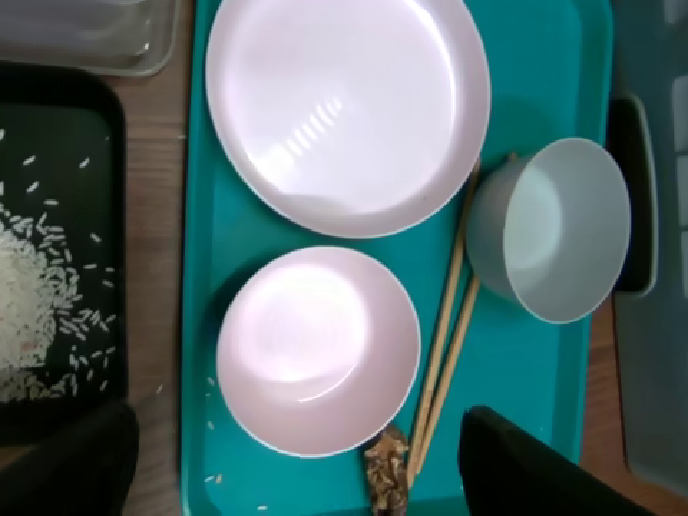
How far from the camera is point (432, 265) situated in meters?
0.337

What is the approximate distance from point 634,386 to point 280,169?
339 mm

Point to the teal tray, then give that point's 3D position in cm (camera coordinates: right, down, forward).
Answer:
[515, 374], at (13.0, 8.9, 36.8)

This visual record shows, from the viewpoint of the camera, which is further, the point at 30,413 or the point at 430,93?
the point at 430,93

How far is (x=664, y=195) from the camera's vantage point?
1.172ft

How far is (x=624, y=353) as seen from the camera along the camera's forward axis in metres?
0.404

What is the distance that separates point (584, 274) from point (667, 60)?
15.6cm

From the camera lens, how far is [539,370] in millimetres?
377

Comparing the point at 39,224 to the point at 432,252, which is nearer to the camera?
the point at 39,224

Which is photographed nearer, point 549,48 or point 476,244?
point 476,244

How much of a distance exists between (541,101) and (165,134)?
0.893ft

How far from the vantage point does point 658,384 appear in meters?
0.384

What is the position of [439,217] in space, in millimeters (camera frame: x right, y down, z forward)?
(66, -29, 336)

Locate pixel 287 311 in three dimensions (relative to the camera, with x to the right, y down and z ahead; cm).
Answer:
(-3.6, 3.4, 29.1)

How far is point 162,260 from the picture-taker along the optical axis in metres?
0.272

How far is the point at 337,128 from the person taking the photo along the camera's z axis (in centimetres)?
29.9

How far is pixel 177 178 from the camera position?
0.895ft

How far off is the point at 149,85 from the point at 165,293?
12.3 cm
